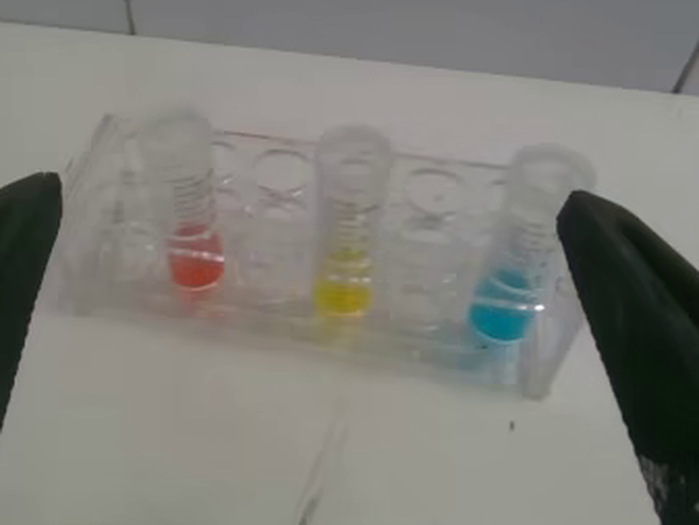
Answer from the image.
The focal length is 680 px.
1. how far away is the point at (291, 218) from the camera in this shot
about 13.8 in
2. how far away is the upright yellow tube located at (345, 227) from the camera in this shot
about 11.0 in
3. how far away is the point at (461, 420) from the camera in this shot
about 12.9 in
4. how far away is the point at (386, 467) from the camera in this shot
about 12.2 in
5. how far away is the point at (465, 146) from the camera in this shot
about 17.8 in
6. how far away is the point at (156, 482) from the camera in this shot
about 11.6 in
